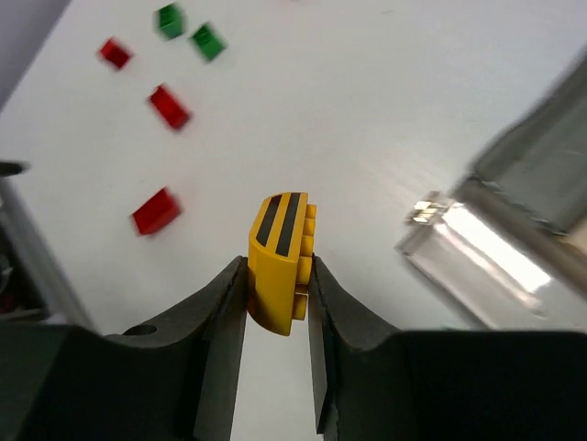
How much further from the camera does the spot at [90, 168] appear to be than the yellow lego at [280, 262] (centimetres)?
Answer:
41.1 cm
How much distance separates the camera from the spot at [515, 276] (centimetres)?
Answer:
30.5 cm
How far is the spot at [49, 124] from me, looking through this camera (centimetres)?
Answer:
58.8 cm
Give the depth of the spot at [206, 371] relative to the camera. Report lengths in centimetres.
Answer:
7.1 cm
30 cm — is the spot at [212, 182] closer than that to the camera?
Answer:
no
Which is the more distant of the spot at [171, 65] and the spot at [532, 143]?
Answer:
the spot at [171, 65]
